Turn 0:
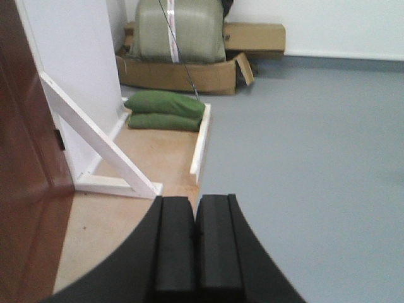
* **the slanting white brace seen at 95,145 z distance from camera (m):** 1.3
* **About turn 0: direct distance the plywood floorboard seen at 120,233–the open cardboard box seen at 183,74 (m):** 1.3
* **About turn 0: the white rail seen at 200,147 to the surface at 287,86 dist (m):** 1.1
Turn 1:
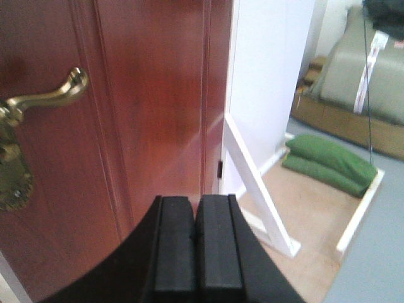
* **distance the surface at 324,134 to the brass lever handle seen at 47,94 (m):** 2.2
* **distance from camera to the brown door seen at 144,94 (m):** 0.7
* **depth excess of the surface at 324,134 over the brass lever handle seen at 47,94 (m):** 1.8
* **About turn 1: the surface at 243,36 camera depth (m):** 1.1
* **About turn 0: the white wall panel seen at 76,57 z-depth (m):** 1.4
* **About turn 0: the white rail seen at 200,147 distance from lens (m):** 1.6
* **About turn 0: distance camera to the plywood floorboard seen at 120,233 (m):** 1.3
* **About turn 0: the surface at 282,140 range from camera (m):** 1.8
